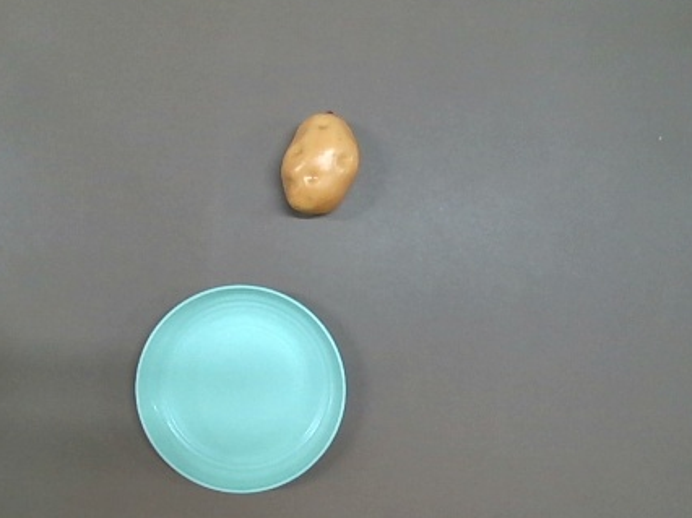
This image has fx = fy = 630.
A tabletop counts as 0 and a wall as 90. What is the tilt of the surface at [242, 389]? about 0°
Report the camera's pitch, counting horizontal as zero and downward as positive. about 86°
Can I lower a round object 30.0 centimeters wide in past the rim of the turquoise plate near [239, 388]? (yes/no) no
